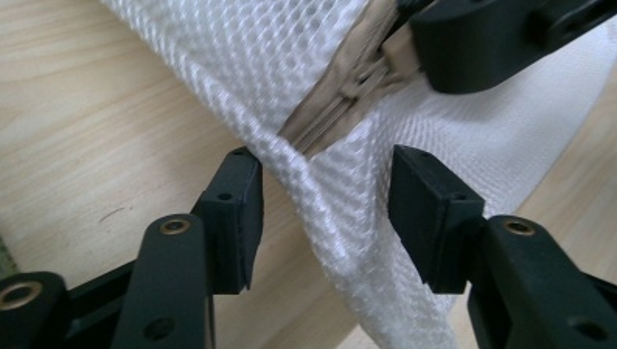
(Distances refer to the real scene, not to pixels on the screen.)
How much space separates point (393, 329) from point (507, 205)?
0.122 metres

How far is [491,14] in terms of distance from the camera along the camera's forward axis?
6.0cm

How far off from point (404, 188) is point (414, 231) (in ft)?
0.038

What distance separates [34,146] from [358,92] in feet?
0.419

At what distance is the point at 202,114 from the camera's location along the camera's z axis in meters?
0.156

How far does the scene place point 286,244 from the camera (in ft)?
0.457

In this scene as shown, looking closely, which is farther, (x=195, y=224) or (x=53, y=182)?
(x=53, y=182)

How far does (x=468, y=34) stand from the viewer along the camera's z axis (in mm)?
62

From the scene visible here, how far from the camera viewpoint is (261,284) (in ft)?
0.425

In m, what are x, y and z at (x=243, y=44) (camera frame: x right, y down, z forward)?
(-0.019, -0.038, 0.097)

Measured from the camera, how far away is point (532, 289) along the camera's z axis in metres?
0.051

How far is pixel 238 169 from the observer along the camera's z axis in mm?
83

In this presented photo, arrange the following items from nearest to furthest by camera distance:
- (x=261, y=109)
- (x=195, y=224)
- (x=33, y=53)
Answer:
(x=195, y=224), (x=261, y=109), (x=33, y=53)

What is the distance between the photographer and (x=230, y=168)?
0.276ft

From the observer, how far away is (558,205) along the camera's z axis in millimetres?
198

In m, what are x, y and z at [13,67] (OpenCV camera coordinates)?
(-0.125, -0.045, 0.139)

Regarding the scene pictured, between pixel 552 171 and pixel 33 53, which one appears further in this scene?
pixel 552 171

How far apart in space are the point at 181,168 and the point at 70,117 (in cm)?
5.0

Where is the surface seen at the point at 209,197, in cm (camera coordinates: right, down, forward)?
(-2.1, 0.5, 7.1)

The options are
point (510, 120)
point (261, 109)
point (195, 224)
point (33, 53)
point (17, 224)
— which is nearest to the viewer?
point (195, 224)

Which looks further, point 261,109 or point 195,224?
point 261,109

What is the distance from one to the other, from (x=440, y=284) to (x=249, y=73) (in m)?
0.071
